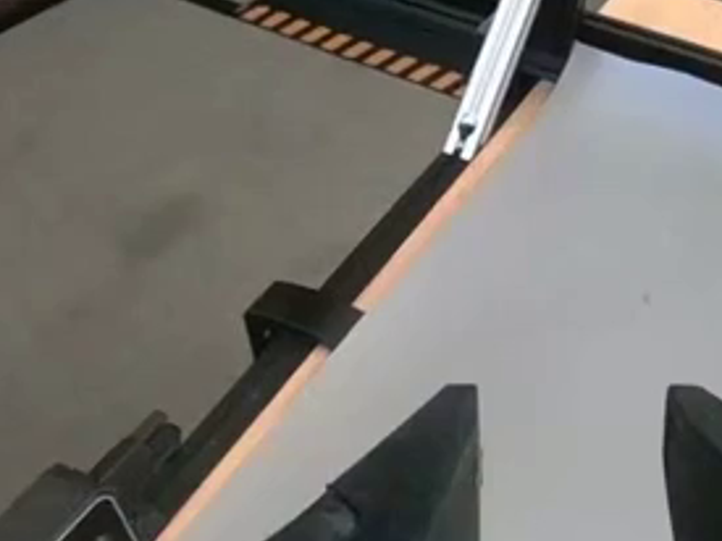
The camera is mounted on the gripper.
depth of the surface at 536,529 13.5 inches.
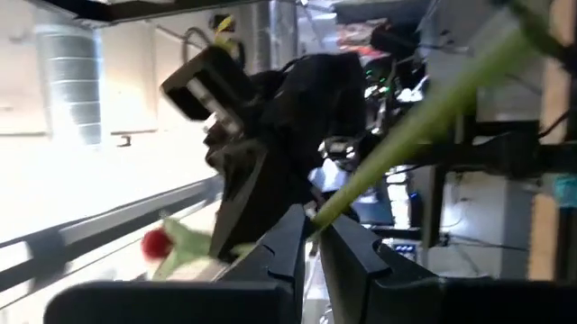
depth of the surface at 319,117 9.6 inches.
